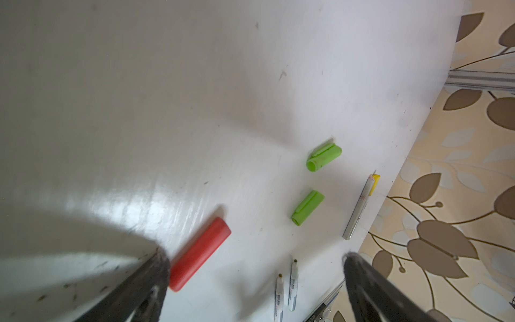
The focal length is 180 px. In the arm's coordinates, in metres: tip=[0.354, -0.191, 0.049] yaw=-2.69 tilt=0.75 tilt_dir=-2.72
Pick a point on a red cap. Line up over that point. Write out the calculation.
Red cap: pixel (200, 253)
Going straight down, the gripper lands at: (227, 229)
Offset right in the picture ≈ -0.017 m
Offset up in the picture ≈ -0.006 m
Picture right, in the arm's axes = (cos(yaw), sin(yaw)) = (cos(-2.69), sin(-2.69)) = (-0.900, -0.436)
Picture up, in the arm's axes = (-sin(yaw), cos(yaw)) = (0.436, -0.900)
Move = offset right × picture right + offset up × picture up = -0.017 × (-0.900, -0.436) + (-0.006) × (0.436, -0.900) = (0.013, 0.013) m
Target = tip + move = (0.354, -0.191) + (0.013, 0.013) = (0.367, -0.178) m
Distance to move = √(0.013² + 0.013²) = 0.018 m
Lined up already (within 0.02 m)? 0.018 < 0.02, so yes
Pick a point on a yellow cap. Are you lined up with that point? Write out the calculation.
Yellow cap: pixel (374, 184)
Going straight down, the gripper lands at: (227, 229)
Offset right in the picture ≈ 0.310 m
Offset up in the picture ≈ -0.108 m (measured in the arm's xy plane; from this camera angle, the point appears above the landing spot)
Picture right, in the arm's axes = (cos(yaw), sin(yaw)) = (cos(-2.69), sin(-2.69)) = (-0.900, -0.436)
Picture up, in the arm's axes = (-sin(yaw), cos(yaw)) = (0.436, -0.900)
Move = offset right × picture right + offset up × picture up = 0.310 × (-0.900, -0.436) + (-0.108) × (0.436, -0.900) = (-0.326, -0.038) m
Target = tip + move = (0.354, -0.191) + (-0.326, -0.038) = (0.028, -0.229) m
Distance to move = √((-0.326)² + (-0.038)²) = 0.328 m
Lined up (within 0.02 m)? 0.328 ≥ 0.02, so no
